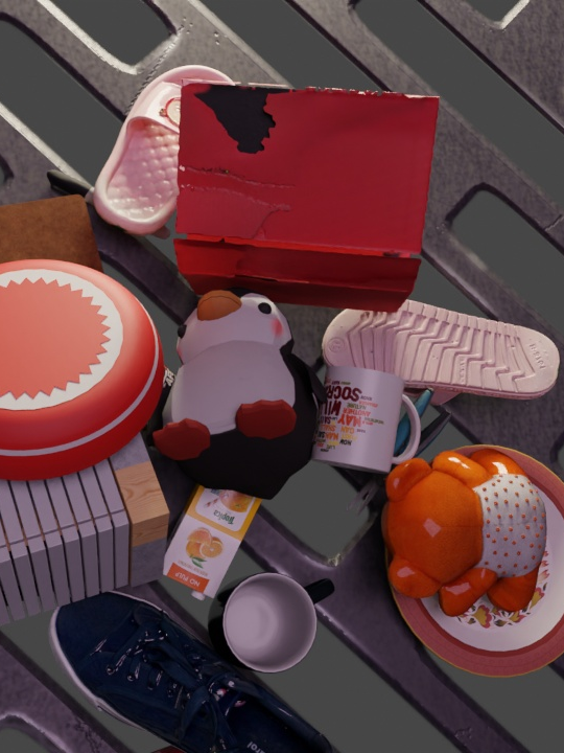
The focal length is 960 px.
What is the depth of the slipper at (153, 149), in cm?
98.1
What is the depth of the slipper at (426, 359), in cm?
99.0
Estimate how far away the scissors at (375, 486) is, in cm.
96.0
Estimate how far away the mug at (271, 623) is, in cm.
87.4
